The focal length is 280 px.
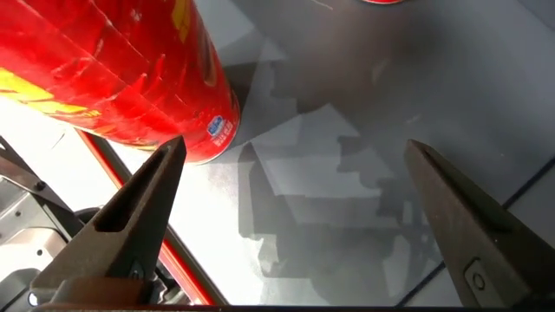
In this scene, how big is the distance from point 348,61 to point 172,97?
5.86 inches

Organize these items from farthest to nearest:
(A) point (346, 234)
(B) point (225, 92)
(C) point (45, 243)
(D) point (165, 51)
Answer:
1. (C) point (45, 243)
2. (A) point (346, 234)
3. (B) point (225, 92)
4. (D) point (165, 51)

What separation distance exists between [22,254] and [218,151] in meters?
0.288

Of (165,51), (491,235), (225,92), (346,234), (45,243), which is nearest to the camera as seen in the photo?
(491,235)

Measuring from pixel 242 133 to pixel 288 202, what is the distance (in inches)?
2.30

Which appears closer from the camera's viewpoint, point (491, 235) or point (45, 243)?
point (491, 235)

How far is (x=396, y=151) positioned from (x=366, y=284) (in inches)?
3.68

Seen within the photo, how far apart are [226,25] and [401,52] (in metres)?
0.138

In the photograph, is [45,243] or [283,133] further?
[45,243]

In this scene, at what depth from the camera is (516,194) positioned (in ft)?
0.645

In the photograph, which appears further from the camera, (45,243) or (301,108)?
(45,243)

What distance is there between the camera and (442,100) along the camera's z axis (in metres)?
0.210

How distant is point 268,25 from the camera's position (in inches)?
8.72

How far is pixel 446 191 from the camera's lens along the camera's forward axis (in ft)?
0.305

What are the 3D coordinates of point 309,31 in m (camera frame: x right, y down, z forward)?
(0.025, -0.097, 0.220)

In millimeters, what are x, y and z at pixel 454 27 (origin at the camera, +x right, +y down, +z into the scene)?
(140, -101, 221)

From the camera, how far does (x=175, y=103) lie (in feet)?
0.382

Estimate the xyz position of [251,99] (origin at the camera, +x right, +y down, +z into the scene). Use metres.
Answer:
(-0.018, -0.042, 0.209)

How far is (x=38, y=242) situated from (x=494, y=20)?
19.20 inches

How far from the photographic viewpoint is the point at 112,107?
9.5 centimetres

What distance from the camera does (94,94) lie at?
85mm

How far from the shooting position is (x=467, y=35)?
0.220 m

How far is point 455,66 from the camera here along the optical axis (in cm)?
21.5
